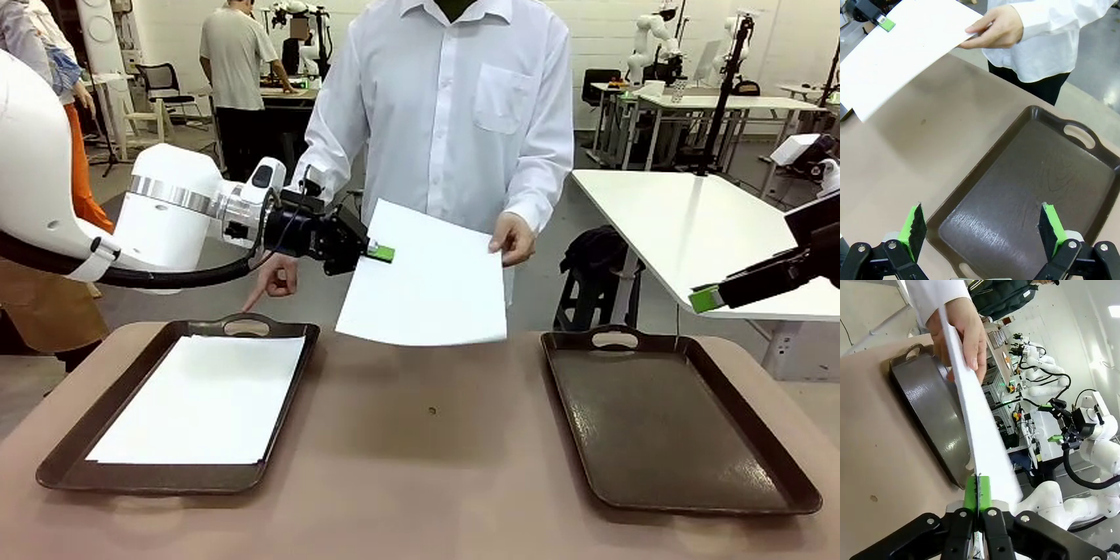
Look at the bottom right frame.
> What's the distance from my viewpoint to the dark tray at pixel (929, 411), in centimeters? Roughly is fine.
56cm.
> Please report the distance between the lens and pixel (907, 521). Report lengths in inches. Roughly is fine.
14in.
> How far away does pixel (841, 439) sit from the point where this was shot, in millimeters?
289mm.
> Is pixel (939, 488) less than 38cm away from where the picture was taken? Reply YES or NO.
NO.
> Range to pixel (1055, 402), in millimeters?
572mm.
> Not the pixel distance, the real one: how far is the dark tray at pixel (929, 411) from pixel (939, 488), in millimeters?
207mm.
